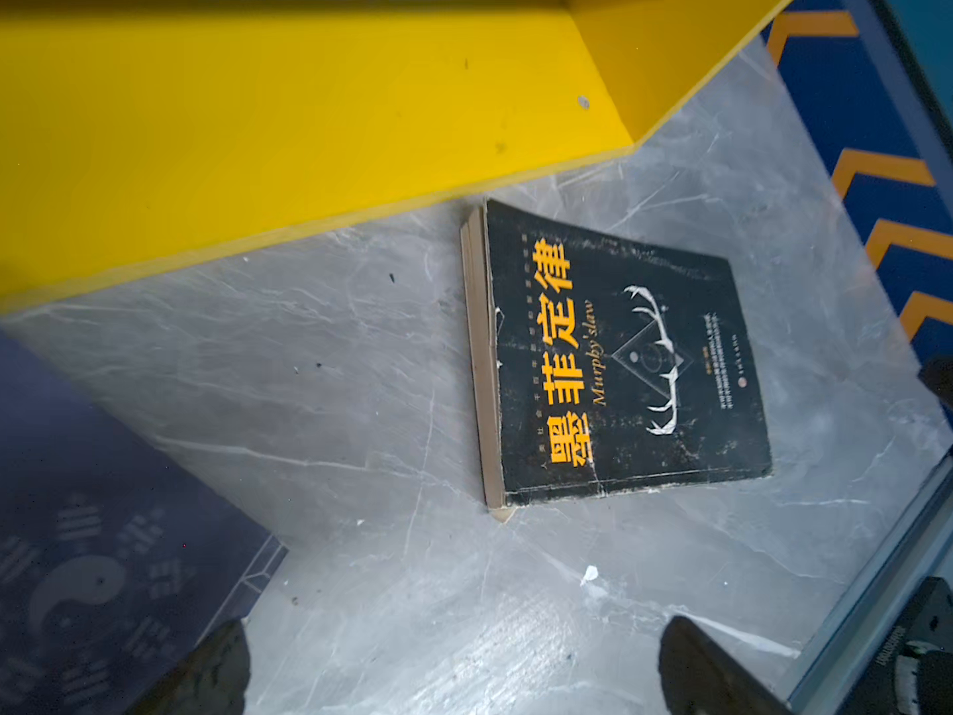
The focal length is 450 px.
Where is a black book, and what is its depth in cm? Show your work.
Location: (616, 387)
Endpoints: (598, 232), (629, 489)
Size in pixels = √((629 - 598)² + (489 - 232)²) = 259 px
Physical size ≈ 14.5 cm
Distance from the camera = focal length × physical size / size in pixels = 450 × 14.5 / 259 = 25.2 cm
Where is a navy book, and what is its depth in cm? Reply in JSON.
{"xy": [43, 561], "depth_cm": 13.3}
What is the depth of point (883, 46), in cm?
44.9
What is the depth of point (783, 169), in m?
0.427
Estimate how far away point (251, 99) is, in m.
0.209
